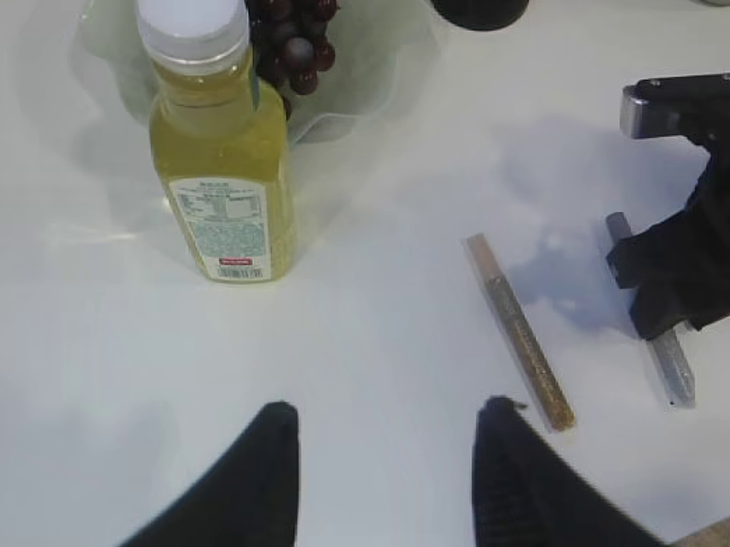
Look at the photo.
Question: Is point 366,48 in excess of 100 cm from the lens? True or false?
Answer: false

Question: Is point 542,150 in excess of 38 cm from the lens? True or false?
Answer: true

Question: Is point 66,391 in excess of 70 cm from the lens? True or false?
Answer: false

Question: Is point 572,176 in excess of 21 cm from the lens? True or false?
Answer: true

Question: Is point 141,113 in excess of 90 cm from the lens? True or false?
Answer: false

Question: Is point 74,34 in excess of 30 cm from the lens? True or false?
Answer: true

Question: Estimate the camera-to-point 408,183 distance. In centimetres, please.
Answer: 46.1

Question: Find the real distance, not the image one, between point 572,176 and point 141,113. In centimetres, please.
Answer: 28.3

